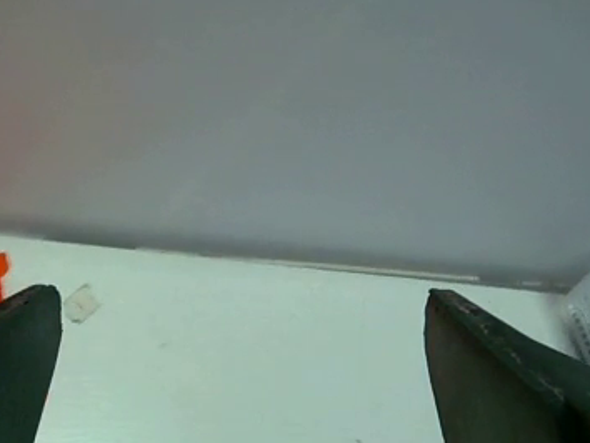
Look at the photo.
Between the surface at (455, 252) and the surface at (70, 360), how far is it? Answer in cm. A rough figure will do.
about 44 cm

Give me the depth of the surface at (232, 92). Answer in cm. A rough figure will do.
about 41 cm

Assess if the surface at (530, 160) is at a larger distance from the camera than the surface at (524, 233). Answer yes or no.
no

